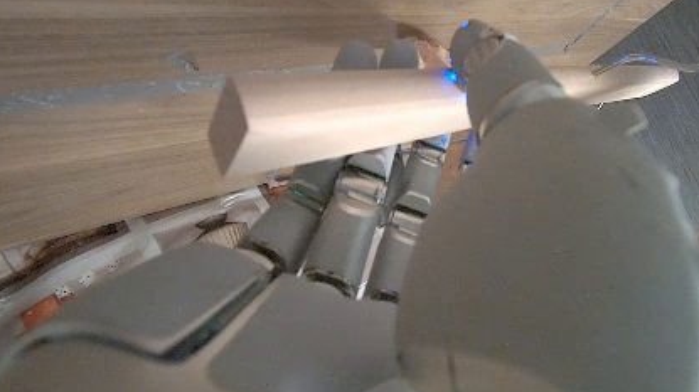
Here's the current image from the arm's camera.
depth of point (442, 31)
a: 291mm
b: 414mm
b
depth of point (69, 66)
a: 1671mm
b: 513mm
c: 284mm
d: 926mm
c
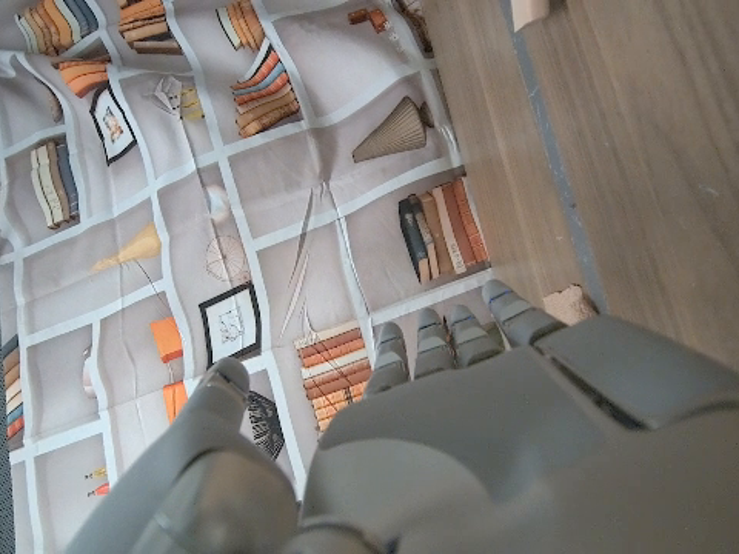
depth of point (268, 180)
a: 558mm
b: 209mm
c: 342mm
a
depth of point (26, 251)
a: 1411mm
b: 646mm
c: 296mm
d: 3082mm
b
